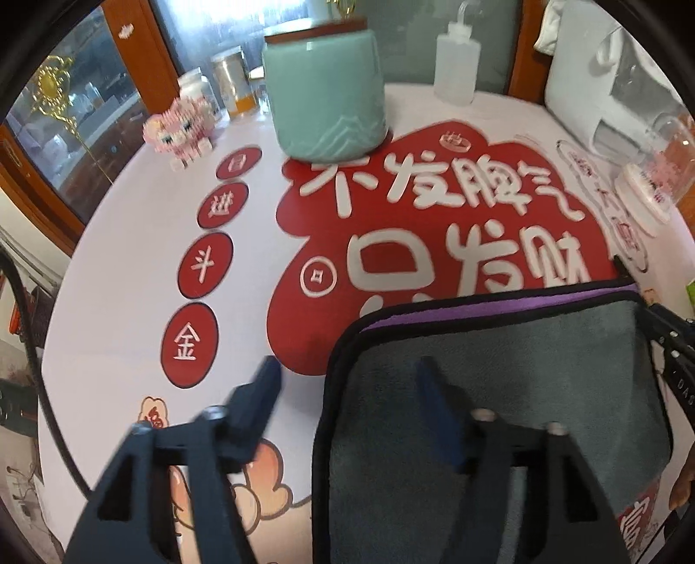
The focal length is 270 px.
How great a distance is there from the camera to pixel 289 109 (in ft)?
0.598

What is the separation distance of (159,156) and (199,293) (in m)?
0.314

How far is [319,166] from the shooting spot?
0.234m

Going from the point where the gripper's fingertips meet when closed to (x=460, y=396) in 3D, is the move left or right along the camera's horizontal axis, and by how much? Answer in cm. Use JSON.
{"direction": "right", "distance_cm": 4.3}

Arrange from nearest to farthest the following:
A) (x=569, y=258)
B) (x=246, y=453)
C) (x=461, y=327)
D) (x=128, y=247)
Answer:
(x=246, y=453) < (x=461, y=327) < (x=569, y=258) < (x=128, y=247)

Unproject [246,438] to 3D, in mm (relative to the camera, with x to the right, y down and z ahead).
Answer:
(-30, 44, 70)

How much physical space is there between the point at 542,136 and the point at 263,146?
1.245ft

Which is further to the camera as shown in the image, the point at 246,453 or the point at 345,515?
the point at 345,515

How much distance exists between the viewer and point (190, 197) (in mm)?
241

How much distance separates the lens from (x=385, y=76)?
362 millimetres

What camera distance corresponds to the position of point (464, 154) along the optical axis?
230 millimetres

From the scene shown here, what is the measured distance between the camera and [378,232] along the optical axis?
0.192 m

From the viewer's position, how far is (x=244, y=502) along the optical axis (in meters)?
0.118

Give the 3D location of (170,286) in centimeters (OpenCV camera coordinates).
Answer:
(-14.8, -0.6, 19.1)

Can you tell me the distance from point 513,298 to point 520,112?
1.186 ft

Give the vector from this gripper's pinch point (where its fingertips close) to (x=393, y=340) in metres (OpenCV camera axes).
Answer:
(0.027, -0.009, 0.016)

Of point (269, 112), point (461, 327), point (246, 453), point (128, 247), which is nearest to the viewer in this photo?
point (246, 453)

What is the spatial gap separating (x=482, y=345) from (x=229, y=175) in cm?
28.1

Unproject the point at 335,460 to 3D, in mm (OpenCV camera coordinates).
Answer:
(-5, 87, 120)

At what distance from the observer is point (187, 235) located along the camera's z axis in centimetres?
21.5

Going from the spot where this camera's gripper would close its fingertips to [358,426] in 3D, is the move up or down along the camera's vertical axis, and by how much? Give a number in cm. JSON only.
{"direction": "down", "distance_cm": 3.5}

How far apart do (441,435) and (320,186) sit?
0.686 feet

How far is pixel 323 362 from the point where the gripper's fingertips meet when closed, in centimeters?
2.8

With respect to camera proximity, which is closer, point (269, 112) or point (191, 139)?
point (191, 139)

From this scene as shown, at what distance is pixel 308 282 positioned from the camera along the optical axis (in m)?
0.180

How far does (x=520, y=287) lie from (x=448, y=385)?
0.116 meters
